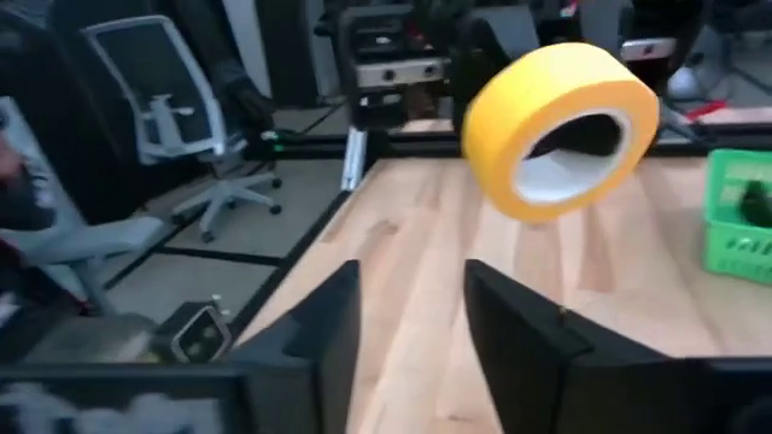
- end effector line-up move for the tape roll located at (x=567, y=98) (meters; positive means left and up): -0.045, 0.047
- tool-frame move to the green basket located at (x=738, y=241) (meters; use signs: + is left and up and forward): -0.271, -0.073, 0.184
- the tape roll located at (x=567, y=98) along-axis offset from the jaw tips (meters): 0.027
